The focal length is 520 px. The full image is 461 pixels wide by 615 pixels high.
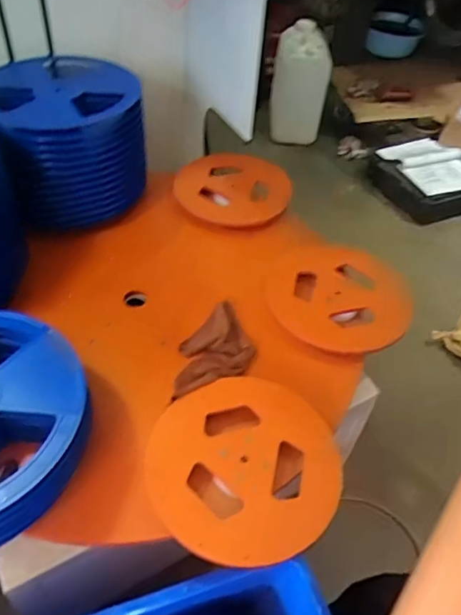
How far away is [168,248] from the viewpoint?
111.2 centimetres

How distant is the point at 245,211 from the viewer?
116.2 centimetres

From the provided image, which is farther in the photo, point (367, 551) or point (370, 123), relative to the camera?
point (370, 123)

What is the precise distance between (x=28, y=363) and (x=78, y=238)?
0.437 m

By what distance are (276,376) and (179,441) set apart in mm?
228

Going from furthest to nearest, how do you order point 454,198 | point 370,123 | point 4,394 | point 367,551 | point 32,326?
point 370,123
point 454,198
point 367,551
point 32,326
point 4,394

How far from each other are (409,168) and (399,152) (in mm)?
84

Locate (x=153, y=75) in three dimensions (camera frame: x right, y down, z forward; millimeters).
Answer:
(-211, -639, 1388)

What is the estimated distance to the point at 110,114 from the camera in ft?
3.342

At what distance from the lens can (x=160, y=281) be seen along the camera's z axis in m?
1.054

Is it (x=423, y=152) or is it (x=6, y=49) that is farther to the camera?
(x=423, y=152)

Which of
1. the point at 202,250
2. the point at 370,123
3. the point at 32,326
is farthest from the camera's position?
the point at 370,123

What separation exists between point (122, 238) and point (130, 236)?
0.73 inches

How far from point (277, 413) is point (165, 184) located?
2.191ft

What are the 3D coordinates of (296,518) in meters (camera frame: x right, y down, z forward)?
(0.087, 0.277, 0.700)

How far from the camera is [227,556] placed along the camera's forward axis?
0.667m

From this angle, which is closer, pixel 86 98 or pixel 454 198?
pixel 86 98

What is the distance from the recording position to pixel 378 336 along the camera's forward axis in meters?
0.925

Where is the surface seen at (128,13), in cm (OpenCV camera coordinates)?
(-25.1, -72.1, 122.7)

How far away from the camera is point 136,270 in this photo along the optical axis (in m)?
1.071

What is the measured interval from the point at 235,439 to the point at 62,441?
24.8 cm

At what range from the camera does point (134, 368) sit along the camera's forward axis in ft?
2.975

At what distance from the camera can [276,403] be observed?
0.820 meters
